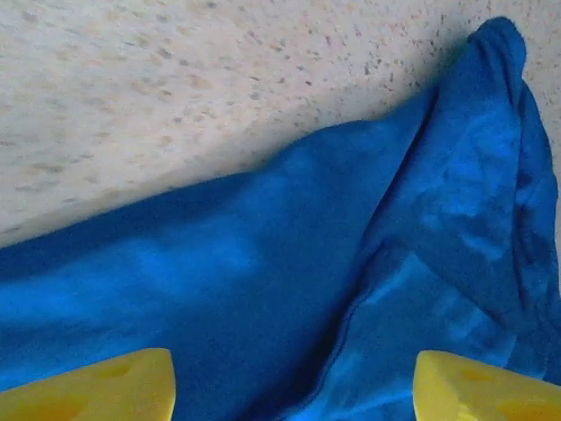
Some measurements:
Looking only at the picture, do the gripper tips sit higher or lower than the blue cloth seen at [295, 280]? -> lower
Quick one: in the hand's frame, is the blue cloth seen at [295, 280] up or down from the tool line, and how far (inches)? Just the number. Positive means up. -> -1.3
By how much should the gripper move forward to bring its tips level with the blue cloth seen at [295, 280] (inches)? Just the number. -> 3.2
